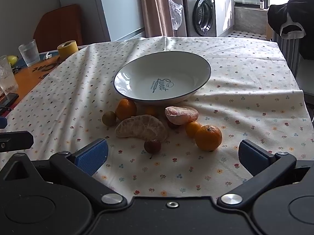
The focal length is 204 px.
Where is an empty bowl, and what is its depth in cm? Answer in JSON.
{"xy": [139, 86], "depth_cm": 44.4}
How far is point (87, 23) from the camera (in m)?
1.206
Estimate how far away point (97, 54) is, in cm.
66.3
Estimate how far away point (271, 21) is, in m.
1.133
